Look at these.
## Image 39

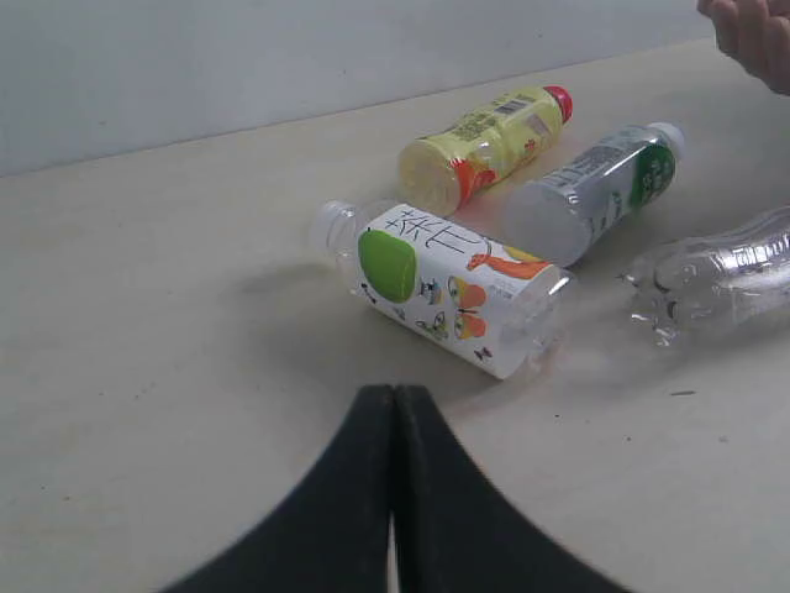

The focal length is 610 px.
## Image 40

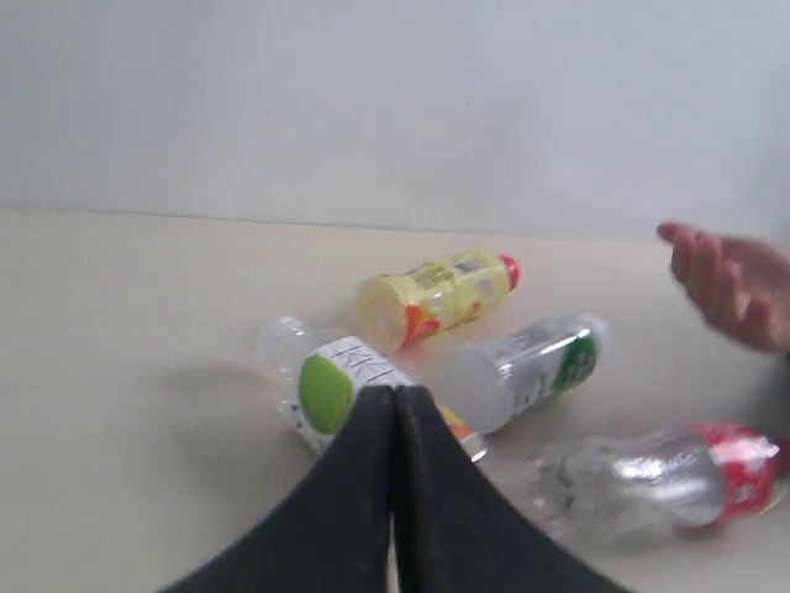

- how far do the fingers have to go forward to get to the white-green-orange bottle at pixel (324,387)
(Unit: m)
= 0.221
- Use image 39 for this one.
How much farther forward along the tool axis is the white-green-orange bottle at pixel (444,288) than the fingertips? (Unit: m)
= 0.208
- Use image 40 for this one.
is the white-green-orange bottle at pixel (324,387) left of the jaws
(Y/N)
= Y
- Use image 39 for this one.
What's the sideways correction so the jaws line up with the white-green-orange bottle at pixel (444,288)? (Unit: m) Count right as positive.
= 0.027
